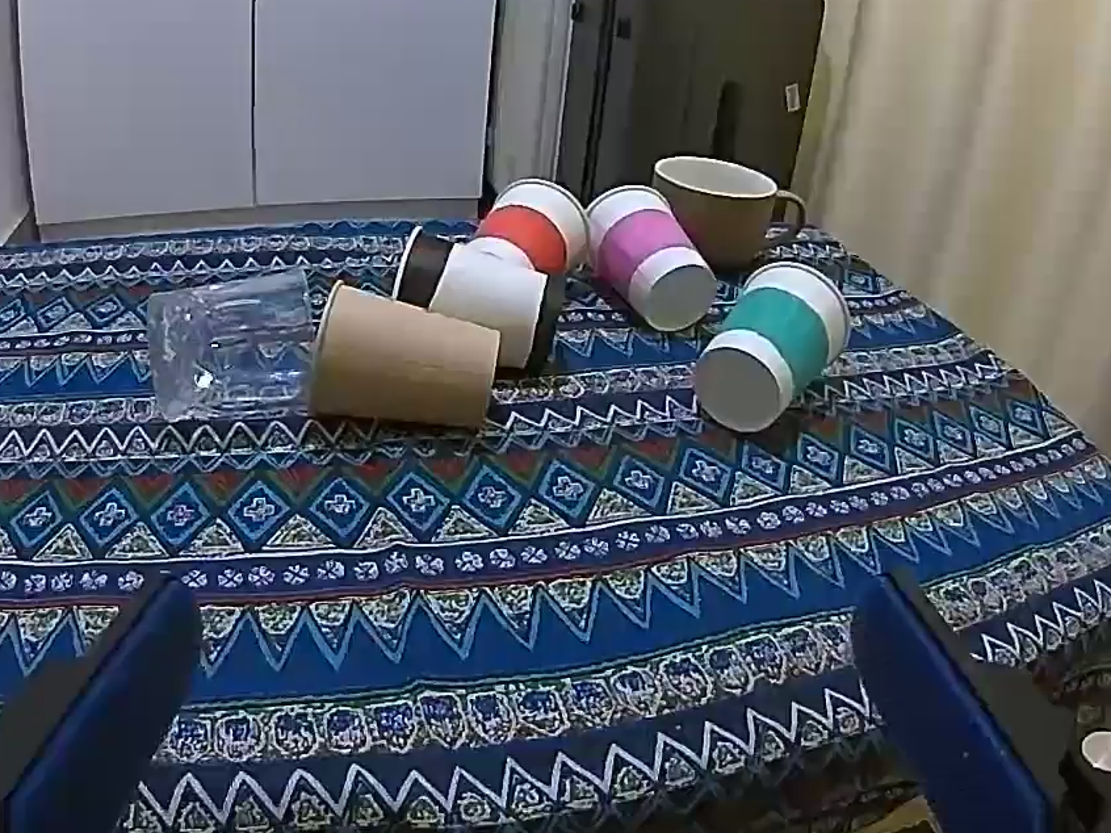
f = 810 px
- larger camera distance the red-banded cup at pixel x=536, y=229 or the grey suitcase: the grey suitcase
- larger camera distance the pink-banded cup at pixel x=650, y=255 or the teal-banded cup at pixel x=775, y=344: the pink-banded cup
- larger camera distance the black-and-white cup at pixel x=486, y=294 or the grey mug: the grey mug
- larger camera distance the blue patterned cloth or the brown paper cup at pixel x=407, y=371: the brown paper cup
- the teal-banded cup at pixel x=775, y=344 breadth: 6.1 centimeters
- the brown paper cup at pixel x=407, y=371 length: 8.7 centimeters
